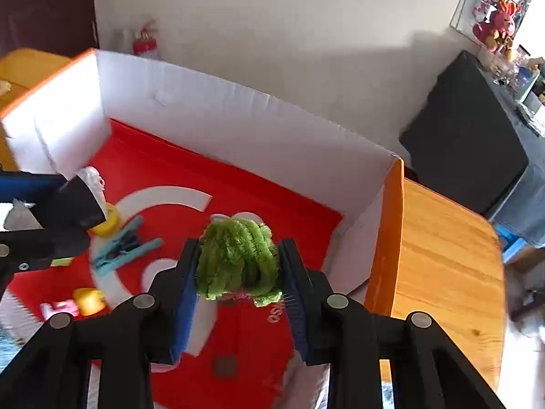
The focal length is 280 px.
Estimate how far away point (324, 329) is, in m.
0.066
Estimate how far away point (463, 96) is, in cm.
71.3
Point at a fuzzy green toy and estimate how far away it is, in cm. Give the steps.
Position in the image: (239, 258)
Edge pixels: (199, 256), (279, 266)
Size in pixels = √((279 − 199)² + (266 − 256)²) = 81 px
Actual size ≈ 2.9 cm
Depth = focal length × actual size / size in pixels = 280 × 2.9 / 81 = 10.0 cm
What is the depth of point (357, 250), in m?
0.188
